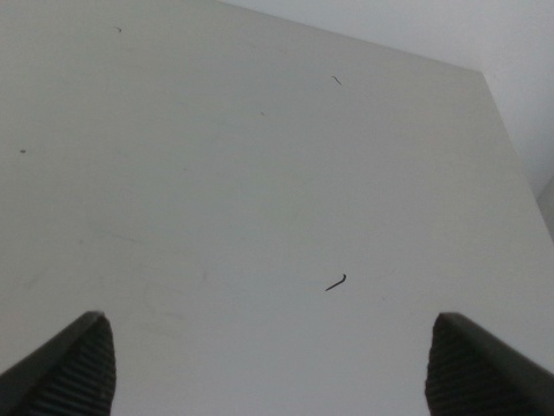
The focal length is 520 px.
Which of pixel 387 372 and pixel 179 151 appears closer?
pixel 387 372

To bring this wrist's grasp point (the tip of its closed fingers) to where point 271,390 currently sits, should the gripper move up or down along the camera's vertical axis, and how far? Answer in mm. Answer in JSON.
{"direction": "down", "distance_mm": 53}

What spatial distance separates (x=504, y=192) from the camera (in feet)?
1.387

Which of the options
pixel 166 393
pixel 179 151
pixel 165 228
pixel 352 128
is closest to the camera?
pixel 166 393

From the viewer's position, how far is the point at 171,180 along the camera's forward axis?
0.335m

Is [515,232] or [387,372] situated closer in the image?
[387,372]

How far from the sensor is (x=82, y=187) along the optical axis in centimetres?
31.1

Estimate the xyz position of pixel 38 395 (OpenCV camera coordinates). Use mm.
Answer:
(-36, 28, 78)

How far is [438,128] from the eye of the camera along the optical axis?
0.478 metres

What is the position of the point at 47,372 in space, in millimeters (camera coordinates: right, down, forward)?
(-37, 27, 84)

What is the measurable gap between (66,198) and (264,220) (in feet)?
0.394

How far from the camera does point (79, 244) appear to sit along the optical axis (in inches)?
10.98

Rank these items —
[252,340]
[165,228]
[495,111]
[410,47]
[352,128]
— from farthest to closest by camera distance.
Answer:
[410,47] > [495,111] > [352,128] > [165,228] > [252,340]

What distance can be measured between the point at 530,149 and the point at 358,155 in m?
0.366

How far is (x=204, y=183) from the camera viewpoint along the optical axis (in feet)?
1.122

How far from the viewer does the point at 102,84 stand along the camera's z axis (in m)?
0.399

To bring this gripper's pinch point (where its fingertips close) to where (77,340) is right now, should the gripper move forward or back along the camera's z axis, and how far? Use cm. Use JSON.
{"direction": "back", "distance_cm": 2.3}

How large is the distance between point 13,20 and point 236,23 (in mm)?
215

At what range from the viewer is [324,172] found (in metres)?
0.383

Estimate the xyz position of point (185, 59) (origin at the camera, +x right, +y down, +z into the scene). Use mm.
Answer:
(-82, -132, 461)

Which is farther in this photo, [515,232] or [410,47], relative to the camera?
[410,47]

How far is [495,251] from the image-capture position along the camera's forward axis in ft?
1.192

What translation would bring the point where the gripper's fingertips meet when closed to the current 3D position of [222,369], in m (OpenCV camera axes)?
(-0.026, 0.044, 0.126)

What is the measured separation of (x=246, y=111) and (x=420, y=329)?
0.718ft

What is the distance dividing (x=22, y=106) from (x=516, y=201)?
372mm

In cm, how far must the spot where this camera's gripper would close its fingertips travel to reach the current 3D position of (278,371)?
14.1

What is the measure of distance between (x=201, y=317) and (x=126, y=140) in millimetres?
152
